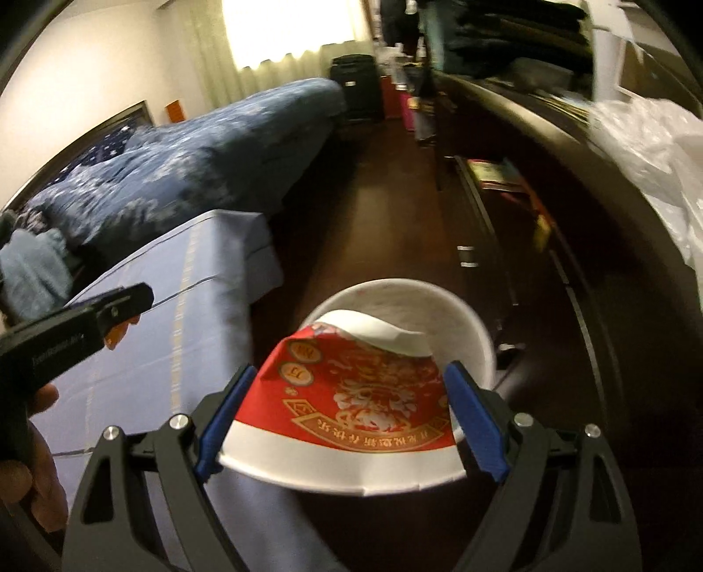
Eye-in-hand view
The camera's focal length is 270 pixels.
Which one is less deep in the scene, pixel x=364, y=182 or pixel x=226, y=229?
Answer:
Pixel x=226, y=229
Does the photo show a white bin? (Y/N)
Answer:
Y
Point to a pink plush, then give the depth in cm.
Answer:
I don't see the pink plush anywhere in the frame.
